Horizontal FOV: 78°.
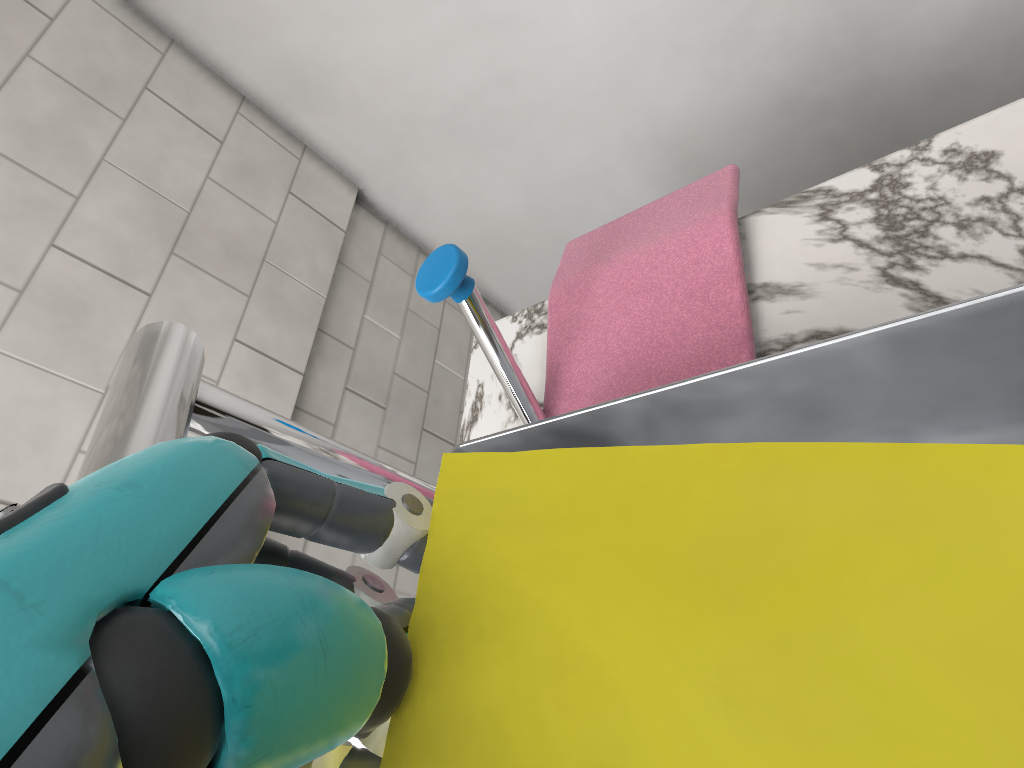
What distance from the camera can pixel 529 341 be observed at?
66.4cm

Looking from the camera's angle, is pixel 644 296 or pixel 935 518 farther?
pixel 644 296

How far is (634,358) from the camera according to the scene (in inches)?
21.26

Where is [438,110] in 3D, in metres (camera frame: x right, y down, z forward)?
(-0.121, -0.449, 1.030)

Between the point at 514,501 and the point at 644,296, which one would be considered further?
the point at 644,296

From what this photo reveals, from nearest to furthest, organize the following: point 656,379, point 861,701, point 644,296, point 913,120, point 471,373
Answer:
1. point 861,701
2. point 656,379
3. point 644,296
4. point 471,373
5. point 913,120

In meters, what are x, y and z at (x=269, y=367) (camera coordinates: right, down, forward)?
(-0.364, -0.025, 0.942)

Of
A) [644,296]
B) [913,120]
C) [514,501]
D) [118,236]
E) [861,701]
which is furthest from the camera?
[913,120]

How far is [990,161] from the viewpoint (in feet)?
1.406

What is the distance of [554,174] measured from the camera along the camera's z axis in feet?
3.685

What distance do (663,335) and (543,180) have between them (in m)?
0.694

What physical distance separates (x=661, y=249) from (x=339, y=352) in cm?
67.5

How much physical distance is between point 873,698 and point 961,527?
0.105ft

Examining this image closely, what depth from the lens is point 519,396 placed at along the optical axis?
0.559m

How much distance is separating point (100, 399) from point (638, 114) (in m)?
0.866

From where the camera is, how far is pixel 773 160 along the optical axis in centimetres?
105.6

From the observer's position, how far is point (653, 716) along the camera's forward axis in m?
0.072

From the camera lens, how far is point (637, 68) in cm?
93.6

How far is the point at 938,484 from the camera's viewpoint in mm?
95

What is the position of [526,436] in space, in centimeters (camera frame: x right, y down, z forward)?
(1.0, 3.6, 42.8)

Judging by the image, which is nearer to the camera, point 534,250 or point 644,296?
point 644,296

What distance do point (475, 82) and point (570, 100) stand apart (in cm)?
15.2

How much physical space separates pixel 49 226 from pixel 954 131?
933 mm
